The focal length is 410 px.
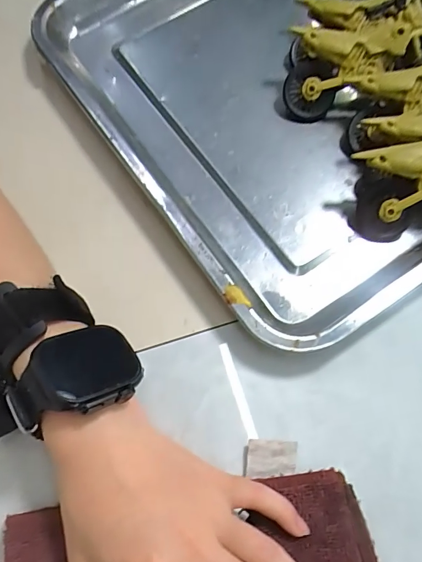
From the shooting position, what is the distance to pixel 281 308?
0.888 feet

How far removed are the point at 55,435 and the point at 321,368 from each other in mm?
158

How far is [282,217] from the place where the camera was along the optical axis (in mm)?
296

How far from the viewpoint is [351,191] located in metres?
0.304

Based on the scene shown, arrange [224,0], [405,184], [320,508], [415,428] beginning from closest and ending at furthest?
1. [320,508]
2. [415,428]
3. [405,184]
4. [224,0]

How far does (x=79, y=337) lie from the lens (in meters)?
0.213

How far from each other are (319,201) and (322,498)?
0.197 meters

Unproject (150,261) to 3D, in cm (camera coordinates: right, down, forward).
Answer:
(-4.1, -1.2, 28.9)

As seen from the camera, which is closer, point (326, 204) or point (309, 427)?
point (309, 427)

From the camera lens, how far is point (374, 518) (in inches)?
8.79

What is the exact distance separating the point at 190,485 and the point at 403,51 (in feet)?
1.060

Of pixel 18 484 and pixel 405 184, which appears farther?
pixel 405 184

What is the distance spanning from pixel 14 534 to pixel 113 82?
0.319m

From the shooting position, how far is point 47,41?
1.107 feet

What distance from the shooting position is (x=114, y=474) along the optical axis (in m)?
0.191

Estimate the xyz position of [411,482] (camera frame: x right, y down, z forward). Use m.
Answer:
(0.119, 0.120, 0.227)

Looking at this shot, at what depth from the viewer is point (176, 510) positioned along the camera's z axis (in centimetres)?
18.9

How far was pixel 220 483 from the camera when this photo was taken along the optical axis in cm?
20.9

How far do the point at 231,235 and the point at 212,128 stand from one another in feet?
0.292

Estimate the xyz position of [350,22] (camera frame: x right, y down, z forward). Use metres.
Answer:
(0.109, -0.198, 0.339)

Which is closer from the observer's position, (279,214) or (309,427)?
(309,427)

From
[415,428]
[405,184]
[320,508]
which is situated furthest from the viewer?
[405,184]
